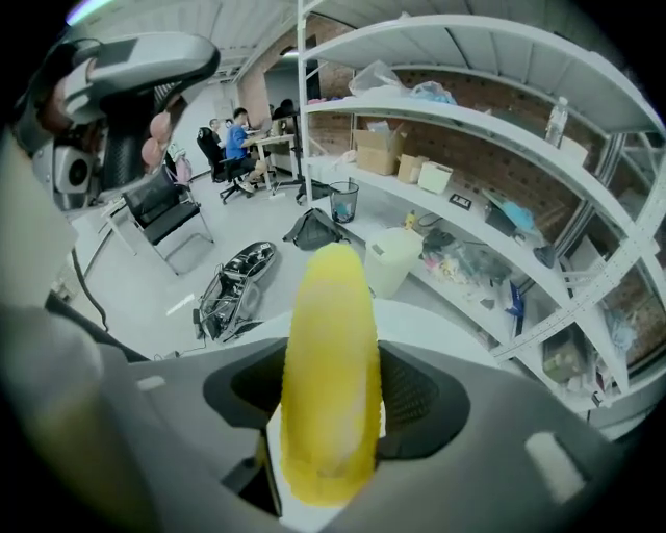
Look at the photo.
Need the camera-distance difference: pixel (x=214, y=217) minus pixel (x=458, y=200). Answer in centimetres. Number only.
Answer:
105.5
Order pixel (x=214, y=157) and pixel (x=228, y=326) by distance to the camera: which is closest?
Answer:
pixel (x=228, y=326)
the depth at pixel (x=341, y=185) in centimetres? Number only.
Answer:
115.3
Distance of pixel (x=425, y=158) relative to pixel (x=214, y=217) in centimetres? Number only.
Answer:
229.3
